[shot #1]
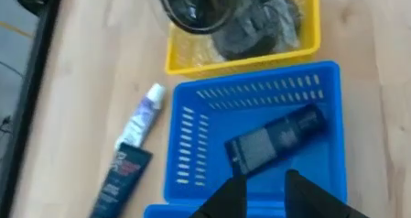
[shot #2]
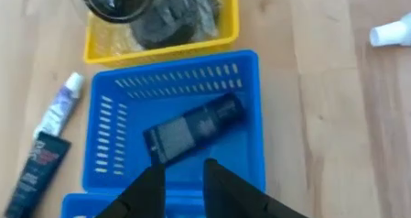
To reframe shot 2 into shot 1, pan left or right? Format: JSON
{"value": "left"}
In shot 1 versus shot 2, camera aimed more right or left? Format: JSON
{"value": "left"}
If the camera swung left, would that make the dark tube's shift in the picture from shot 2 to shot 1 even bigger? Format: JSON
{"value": "yes"}
